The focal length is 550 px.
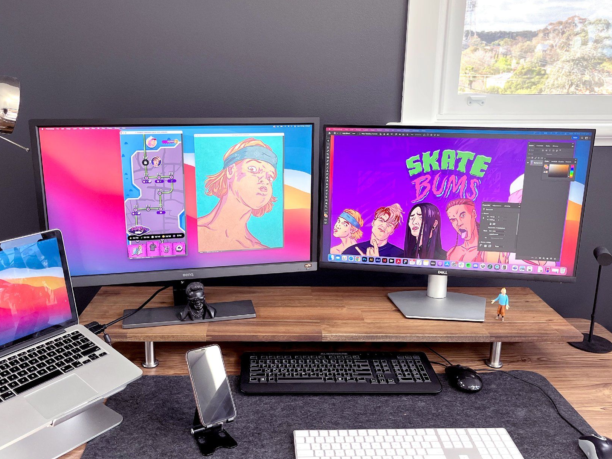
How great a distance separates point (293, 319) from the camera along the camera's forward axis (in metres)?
1.34

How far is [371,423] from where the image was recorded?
43.2 inches

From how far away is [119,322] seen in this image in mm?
1305

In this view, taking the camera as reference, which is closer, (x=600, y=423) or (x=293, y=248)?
(x=600, y=423)

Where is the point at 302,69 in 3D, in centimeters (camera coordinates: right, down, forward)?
(-1, -44, 150)

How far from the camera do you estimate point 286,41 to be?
4.87 feet

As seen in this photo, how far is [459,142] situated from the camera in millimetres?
1287

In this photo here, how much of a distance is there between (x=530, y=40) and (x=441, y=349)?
0.93 meters

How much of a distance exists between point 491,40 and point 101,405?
1.39m

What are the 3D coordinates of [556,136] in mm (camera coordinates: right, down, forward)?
(578, -215, 1262)

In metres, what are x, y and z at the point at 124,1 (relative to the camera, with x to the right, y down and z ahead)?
(-0.48, -0.60, 1.43)

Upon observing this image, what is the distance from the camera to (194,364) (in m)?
1.07

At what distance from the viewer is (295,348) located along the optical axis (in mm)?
1391

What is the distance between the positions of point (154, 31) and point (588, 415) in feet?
4.55

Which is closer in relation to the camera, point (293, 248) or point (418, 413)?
point (418, 413)

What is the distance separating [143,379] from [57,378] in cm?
22

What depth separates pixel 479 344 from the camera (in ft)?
4.69

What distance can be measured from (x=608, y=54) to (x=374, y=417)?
4.21ft

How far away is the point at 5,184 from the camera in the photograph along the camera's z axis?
154 centimetres

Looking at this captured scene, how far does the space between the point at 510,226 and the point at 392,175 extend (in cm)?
31
